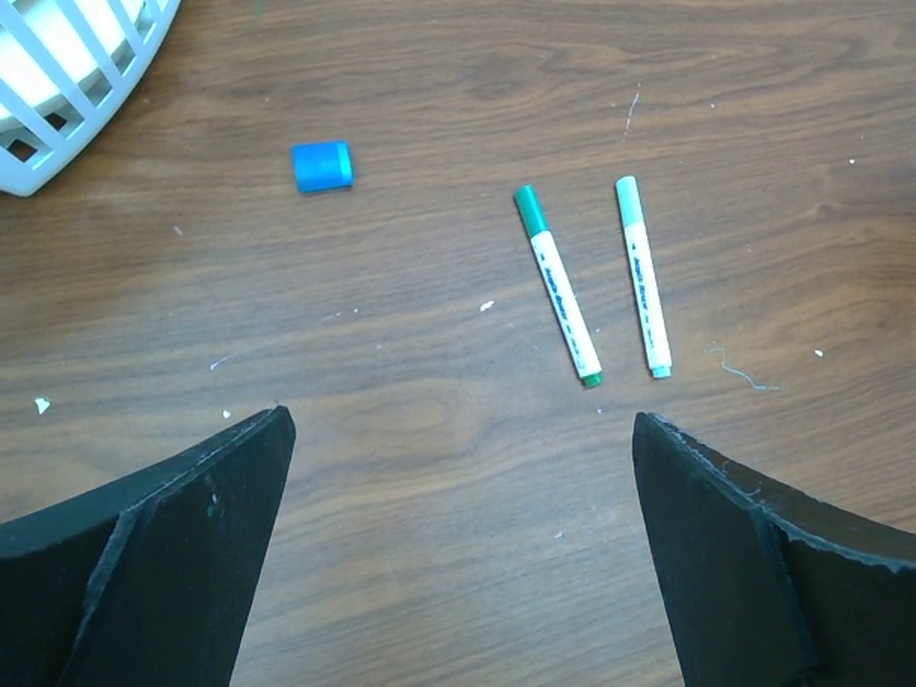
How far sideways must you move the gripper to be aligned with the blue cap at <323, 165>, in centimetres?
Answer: 8.3 cm left
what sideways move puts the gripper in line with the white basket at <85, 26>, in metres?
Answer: 0.170 m left
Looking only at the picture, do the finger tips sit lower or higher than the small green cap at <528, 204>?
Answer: lower
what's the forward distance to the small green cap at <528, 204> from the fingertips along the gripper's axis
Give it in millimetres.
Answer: about 202 mm
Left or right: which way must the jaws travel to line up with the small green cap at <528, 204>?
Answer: right
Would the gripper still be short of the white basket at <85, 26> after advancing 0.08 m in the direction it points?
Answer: yep
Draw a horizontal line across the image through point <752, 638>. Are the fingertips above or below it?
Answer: above
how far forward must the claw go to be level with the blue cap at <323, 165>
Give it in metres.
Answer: about 0.201 m
